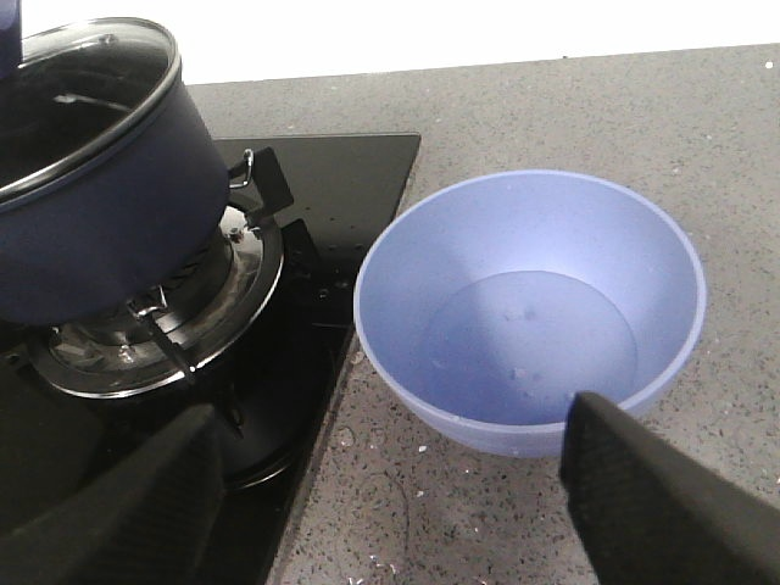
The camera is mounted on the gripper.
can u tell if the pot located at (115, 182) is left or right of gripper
Left.
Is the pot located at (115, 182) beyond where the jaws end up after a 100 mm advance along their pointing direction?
Yep.
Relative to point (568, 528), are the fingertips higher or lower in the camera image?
Higher.
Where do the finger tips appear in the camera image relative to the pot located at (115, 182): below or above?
Below.
